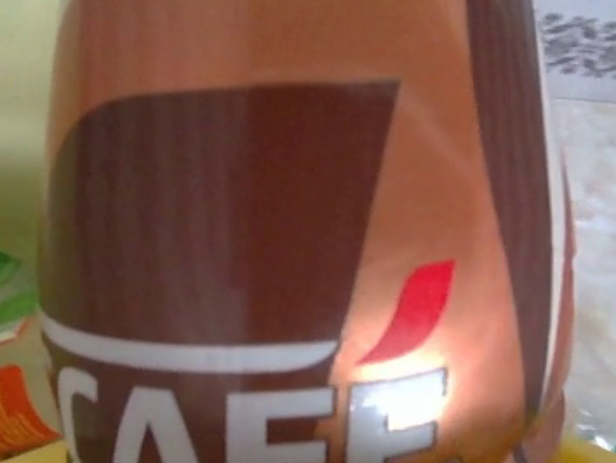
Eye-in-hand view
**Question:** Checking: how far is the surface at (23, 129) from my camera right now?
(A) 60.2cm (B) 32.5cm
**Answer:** (B) 32.5cm

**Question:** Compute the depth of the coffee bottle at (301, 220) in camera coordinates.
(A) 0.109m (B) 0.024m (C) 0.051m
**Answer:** (C) 0.051m

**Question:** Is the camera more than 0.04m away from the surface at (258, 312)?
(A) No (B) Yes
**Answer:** (B) Yes

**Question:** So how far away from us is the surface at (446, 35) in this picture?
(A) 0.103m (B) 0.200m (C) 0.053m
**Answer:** (C) 0.053m

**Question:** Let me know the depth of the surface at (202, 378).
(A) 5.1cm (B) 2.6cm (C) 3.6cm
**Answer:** (A) 5.1cm

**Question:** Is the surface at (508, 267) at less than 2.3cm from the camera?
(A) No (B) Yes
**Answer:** (A) No

